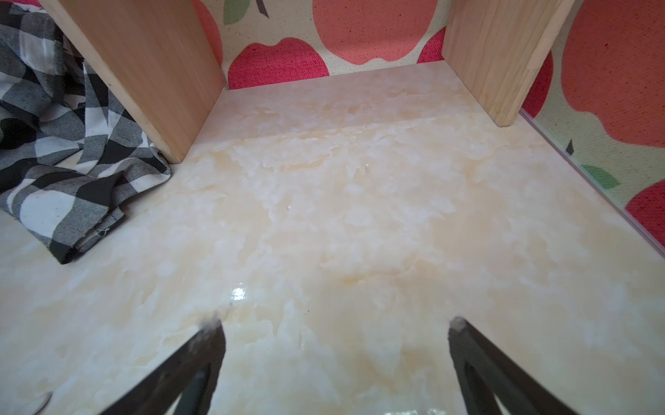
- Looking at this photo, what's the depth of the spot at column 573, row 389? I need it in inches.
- 5.1 inches
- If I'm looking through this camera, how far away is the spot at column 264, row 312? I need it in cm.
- 17.0 centimeters
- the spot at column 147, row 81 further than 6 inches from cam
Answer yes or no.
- yes
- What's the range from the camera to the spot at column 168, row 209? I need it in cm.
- 24.2 centimeters
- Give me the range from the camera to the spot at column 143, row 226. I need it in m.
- 0.230 meters
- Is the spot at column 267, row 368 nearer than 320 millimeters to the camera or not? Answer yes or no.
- yes
